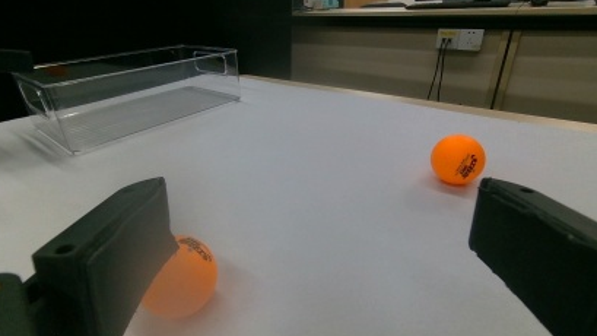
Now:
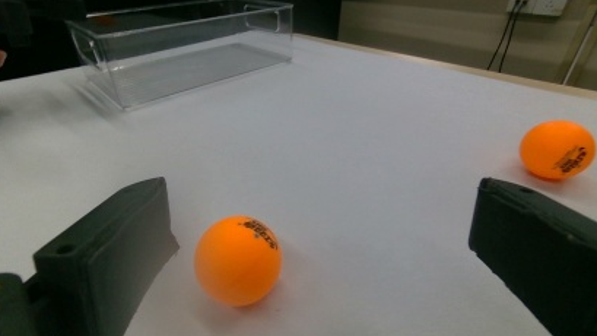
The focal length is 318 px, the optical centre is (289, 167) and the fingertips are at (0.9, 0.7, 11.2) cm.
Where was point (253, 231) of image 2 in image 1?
[187, 246]
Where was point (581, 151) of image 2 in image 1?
[473, 158]
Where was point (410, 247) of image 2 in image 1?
[339, 253]
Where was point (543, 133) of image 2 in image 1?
[445, 146]
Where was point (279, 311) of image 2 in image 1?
[218, 321]
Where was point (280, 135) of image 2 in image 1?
[226, 165]
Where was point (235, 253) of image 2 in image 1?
[170, 266]
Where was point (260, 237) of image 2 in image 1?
[193, 251]
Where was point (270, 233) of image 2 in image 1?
[205, 247]
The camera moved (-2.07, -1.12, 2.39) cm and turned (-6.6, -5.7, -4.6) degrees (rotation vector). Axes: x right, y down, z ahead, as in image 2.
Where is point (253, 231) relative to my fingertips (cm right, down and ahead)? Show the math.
Same point in image 1: (187, 246)
Lens distortion: small
With the camera's turn undone = (187, 246) rotated by (6.6, 5.7, 4.6) degrees = (218, 200)
Shift in x = 218 − 253 = -35 px
Pixels from centre = 218 − 289 = -71 px
Depth = (focal length × move right − pixels from centre × move ahead) ÷ shift = (318 × (-2.07) − (-71) × 2.39) ÷ (-35) = (-658.26 − (-169.69)) ÷ (-35) = -488.57 ÷ (-35) = 14.0 cm
Right of the camera = (x − centre x) × depth ÷ focal length = (253 − 289) × 14.0 ÷ 318 = -1.6 cm
Down from the camera = (y − centre y) × depth ÷ focal length = (231 − 167) × 14.0 ÷ 318 = 2.8 cm
Offset = (right, down, depth) − fingertips = (-1.6, 2.8, 14.0) − (0.9, 0.7, 11.2) = (-2.5, 2.1, 2.8) cm
Would the fingertips close on that exact spot? no
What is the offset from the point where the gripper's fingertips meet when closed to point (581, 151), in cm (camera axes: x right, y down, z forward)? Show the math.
Same point in image 1: (473, 158)
Lens distortion: small
With the camera's turn undone = (473, 158) rotated by (6.6, 5.7, 4.6) degrees = (521, 137)
Shift in x = 521 − 581 = -60 px
Pixels from centre = 521 − 289 = 232 px
Depth = (focal length × move right − pixels from centre × move ahead) ÷ shift = (318 × (-2.07) − 232 × 2.39) ÷ (-60) = (-658.26 − 554.48) ÷ (-60) = -1212.74 ÷ (-60) = 20.2 cm
Right of the camera ≈ 18.7 cm
Down from the camera ≈ -1.0 cm
Offset = (right, down, depth) − fingertips = (18.7, -1.0, 20.2) − (0.9, 0.7, 11.2) = (17.8, -1.7, 9.0) cm
Would the fingertips close on that exact spot? no
